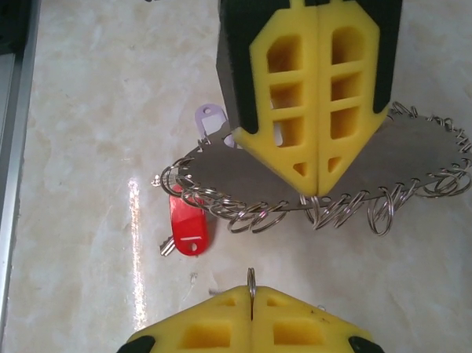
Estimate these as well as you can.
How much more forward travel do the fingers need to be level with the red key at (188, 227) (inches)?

3.7

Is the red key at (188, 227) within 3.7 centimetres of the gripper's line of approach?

No.

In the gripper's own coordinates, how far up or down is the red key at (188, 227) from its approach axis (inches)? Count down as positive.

1.4

